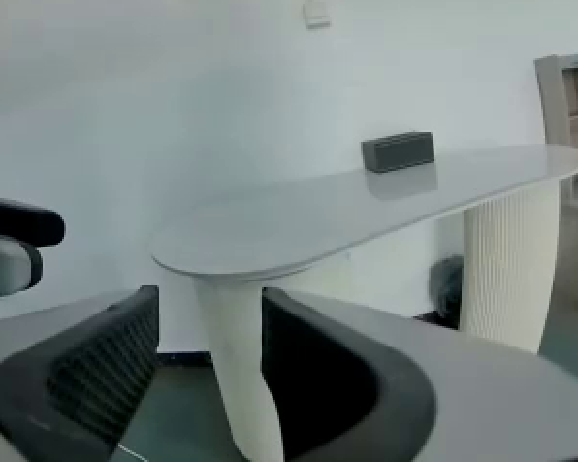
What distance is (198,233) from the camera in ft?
2.242

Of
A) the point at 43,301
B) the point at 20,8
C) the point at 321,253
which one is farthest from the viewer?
the point at 43,301

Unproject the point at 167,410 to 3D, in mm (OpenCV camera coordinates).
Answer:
(-440, 765, 1117)

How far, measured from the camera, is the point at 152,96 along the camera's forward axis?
912mm

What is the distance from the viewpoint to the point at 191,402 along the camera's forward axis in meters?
1.166

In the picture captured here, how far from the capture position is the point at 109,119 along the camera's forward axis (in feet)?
2.996

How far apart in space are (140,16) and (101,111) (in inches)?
16.38

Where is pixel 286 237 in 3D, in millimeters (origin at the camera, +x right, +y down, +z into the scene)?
(-5, 14, 598)

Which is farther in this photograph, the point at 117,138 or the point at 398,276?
the point at 398,276

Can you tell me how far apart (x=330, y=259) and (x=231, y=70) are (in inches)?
30.67

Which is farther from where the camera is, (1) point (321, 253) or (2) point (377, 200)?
(2) point (377, 200)

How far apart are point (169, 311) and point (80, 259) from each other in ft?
1.474

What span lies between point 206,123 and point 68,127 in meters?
0.587

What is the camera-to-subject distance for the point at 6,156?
886 millimetres

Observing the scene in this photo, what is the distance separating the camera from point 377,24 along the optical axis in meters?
0.951

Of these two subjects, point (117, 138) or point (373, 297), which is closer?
point (117, 138)

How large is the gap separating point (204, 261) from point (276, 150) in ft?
2.038

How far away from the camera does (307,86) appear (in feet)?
3.236

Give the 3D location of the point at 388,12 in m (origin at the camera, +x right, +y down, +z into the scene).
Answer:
(0.438, -0.789, 0.943)

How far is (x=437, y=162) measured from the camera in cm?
98.1

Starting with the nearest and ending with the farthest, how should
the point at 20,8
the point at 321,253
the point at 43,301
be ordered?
the point at 321,253
the point at 20,8
the point at 43,301

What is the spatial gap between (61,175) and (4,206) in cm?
111.7

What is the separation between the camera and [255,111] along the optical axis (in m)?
0.987
